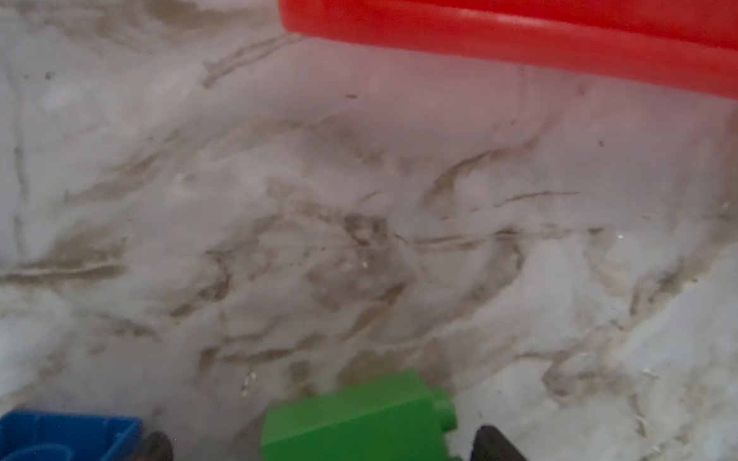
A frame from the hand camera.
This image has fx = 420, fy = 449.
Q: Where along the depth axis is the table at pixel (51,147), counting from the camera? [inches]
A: 3.7 inches
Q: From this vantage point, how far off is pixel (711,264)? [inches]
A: 4.7 inches
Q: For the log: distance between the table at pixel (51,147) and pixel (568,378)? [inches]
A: 5.5 inches
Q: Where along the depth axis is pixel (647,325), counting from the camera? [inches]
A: 4.6 inches
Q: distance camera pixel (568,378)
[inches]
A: 4.5 inches
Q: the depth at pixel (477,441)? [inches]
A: 3.7 inches
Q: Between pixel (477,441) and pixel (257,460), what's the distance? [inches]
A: 2.1 inches
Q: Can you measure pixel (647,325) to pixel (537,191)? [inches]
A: 1.7 inches
